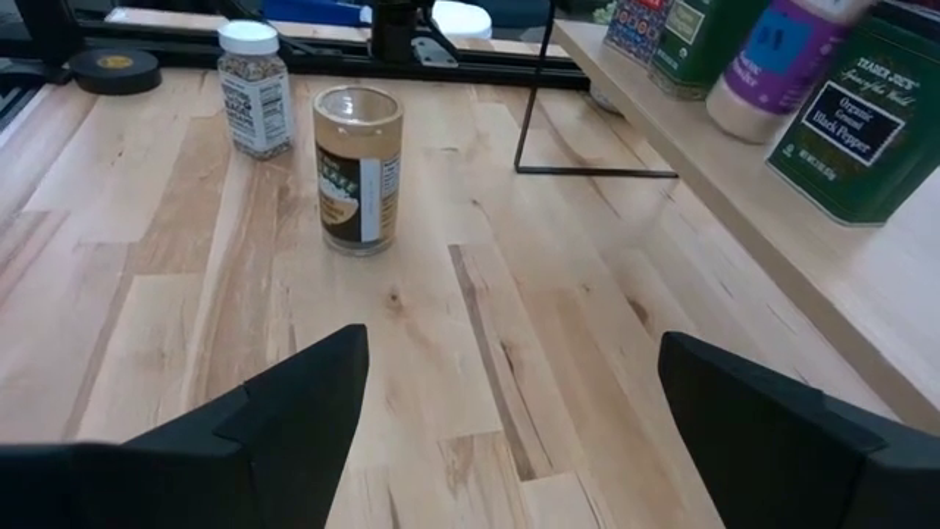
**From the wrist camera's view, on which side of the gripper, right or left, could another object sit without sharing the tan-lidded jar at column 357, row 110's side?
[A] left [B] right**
B

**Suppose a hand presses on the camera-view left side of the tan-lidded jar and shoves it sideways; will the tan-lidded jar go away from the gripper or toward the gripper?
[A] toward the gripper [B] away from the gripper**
A

